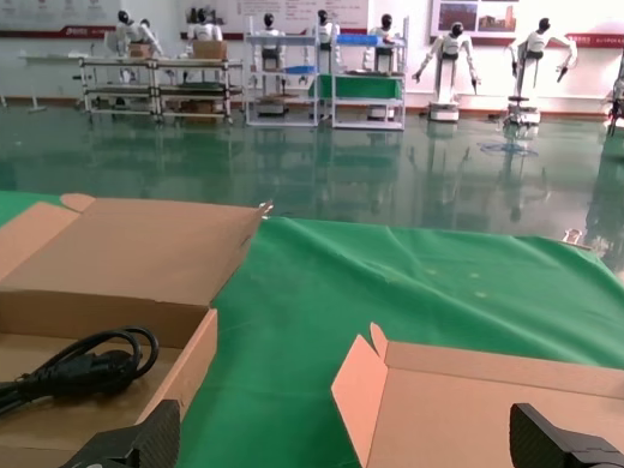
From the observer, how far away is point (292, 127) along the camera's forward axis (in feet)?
15.91

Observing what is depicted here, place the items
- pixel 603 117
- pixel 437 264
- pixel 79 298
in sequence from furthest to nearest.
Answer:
pixel 603 117, pixel 437 264, pixel 79 298

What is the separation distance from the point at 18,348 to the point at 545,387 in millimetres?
519

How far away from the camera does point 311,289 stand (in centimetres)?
62.2

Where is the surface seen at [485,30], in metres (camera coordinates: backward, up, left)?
(-4.965, 2.216, -1.886)

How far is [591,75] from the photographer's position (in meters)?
5.05

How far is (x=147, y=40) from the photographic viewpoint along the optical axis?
4.85 meters

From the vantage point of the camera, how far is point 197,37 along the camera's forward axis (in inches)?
192.24

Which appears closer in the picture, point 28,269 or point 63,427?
point 63,427

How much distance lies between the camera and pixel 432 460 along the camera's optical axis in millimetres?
330

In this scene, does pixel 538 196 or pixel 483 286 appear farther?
pixel 538 196

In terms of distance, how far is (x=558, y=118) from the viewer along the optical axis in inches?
208.16

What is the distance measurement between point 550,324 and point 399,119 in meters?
4.73

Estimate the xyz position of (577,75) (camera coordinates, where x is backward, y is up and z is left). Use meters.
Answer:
(-5.072, 1.783, -2.977)

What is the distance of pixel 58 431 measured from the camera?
1.257 feet

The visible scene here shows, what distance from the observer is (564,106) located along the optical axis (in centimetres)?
518.4

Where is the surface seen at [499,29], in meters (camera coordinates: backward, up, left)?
(-4.942, 2.223, -2.038)

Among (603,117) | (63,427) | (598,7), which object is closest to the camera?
(63,427)

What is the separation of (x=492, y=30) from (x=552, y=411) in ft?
17.76

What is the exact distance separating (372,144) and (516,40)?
7.211ft

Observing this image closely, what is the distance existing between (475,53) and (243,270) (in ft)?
17.22

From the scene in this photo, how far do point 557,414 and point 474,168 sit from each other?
3.60m

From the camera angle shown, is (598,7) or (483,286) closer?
(483,286)
